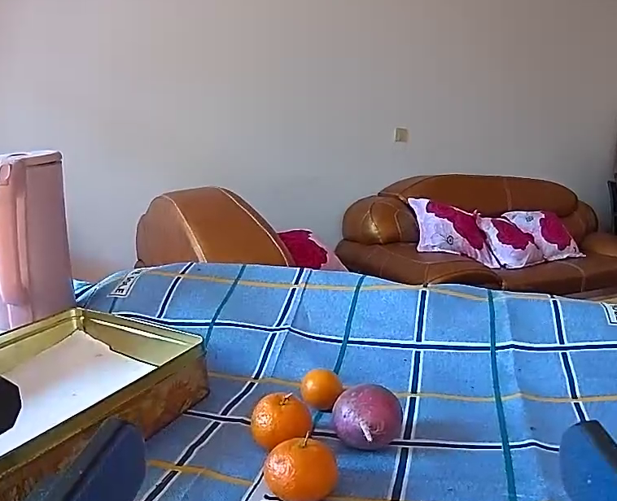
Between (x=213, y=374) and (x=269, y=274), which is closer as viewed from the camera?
(x=213, y=374)

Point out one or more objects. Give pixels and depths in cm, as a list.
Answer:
- purple round fruit [366, 417]: 33.5 cm

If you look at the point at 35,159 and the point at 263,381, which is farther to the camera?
the point at 35,159

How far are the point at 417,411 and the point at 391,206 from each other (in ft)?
8.035

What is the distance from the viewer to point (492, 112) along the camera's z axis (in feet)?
10.915

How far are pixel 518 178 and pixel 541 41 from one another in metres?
1.231

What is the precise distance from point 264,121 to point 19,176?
2.347m

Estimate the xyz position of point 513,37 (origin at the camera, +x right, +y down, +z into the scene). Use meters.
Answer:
(1.502, -1.637, 3.298)

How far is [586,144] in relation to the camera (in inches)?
148.39

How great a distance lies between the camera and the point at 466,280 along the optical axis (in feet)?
7.530

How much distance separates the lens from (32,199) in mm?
537

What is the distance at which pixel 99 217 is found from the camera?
250.1 centimetres

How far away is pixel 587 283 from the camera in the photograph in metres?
2.569

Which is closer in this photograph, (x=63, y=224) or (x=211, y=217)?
(x=63, y=224)

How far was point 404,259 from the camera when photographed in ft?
8.007

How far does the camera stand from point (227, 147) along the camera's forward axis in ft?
8.868

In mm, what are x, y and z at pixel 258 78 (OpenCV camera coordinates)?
(-291, -968, 2693)

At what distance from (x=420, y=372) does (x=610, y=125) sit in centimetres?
450.5
